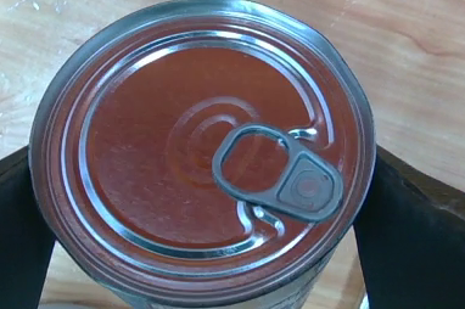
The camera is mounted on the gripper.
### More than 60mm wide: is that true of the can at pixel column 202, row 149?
yes

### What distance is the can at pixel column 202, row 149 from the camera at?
around 11.1cm

